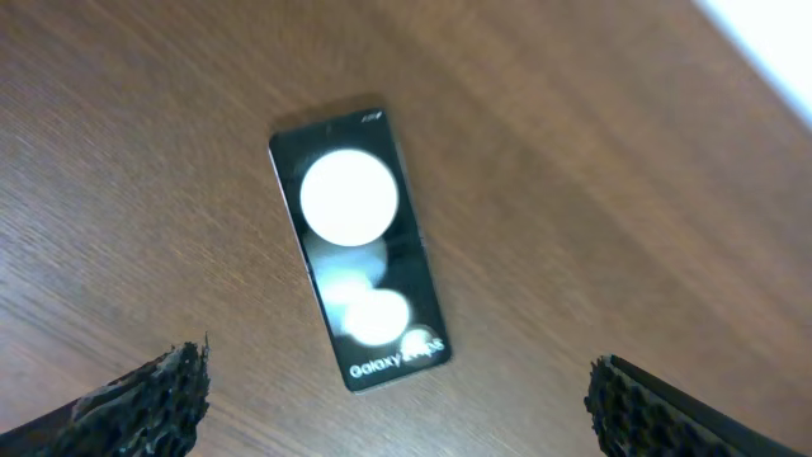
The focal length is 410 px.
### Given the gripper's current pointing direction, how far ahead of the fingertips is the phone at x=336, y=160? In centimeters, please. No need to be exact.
approx. 17 cm

